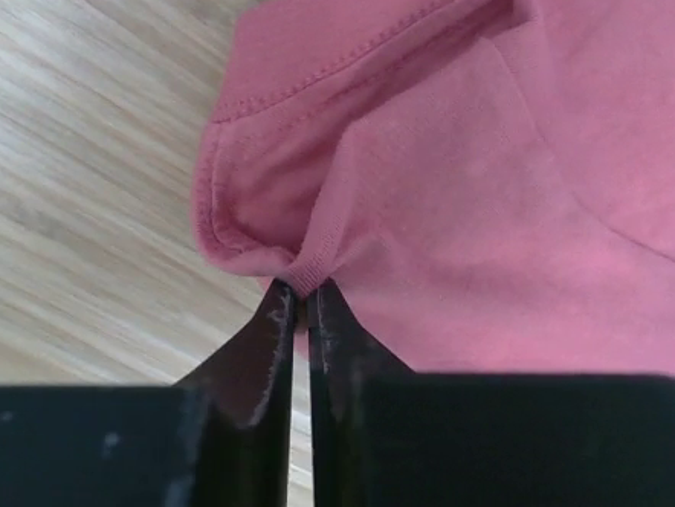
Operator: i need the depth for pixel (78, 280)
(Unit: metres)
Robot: 0.158 m.
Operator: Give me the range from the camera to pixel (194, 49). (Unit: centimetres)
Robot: 14.1 cm.
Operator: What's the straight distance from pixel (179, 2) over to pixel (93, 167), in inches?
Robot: 1.8 in.
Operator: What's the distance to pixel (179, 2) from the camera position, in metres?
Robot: 0.137 m.
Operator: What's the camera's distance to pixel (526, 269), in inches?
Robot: 6.6 in.
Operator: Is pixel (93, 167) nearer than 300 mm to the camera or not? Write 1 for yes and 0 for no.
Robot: 1
